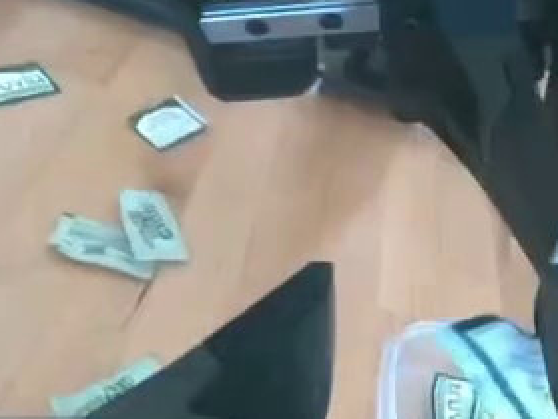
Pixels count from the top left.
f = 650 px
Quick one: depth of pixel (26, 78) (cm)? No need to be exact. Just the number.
51

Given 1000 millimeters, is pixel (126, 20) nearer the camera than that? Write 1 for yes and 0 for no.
1

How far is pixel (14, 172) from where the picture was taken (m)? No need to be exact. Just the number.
0.44

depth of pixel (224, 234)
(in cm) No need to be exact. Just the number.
45

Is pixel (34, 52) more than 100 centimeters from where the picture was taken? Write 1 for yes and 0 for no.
0

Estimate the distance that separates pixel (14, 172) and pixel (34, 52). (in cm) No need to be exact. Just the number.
14

